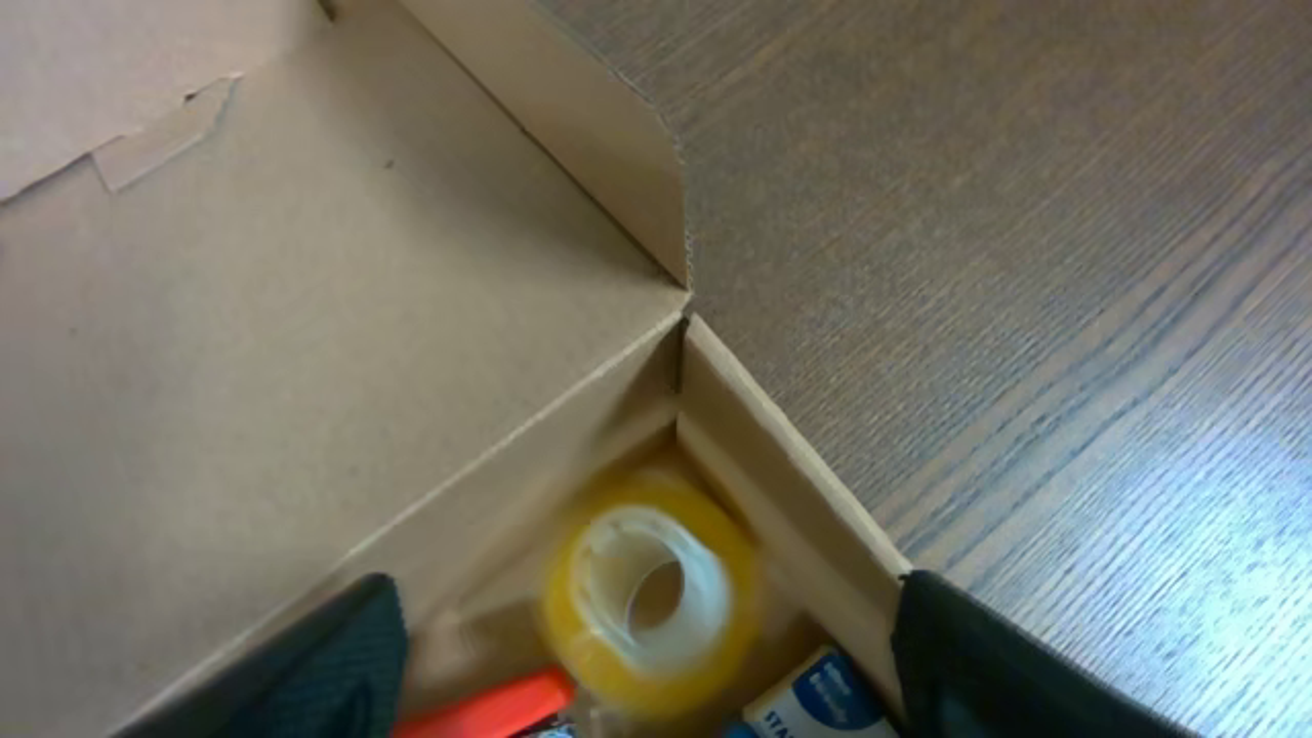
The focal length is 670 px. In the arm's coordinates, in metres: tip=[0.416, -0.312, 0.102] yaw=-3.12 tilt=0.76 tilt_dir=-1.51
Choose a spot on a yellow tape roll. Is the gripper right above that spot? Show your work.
Yellow tape roll: at (659, 667)
Where the gripper would land: (667, 593)
Error right in the picture ≈ -0.002 m
Error up in the picture ≈ -0.020 m
Picture right, in the arm's axes = (cos(yaw), sin(yaw)) = (cos(-3.12), sin(-3.12)) = (-1.000, -0.022)
Picture up, in the arm's axes = (-sin(yaw), cos(yaw)) = (0.022, -1.000)
Move = error right × picture right + error up × picture up = -0.002 × (-1.000, -0.022) + (-0.020) × (0.022, -1.000) = (0.002, 0.020) m
Target = tip + move = (0.416, -0.312) + (0.002, 0.020) = (0.418, -0.292) m
Length of the move = √(0.002² + 0.020²) = 0.02010 m
Lined up (within 0.02 m)? 0.02010 ≥ 0.02, so no
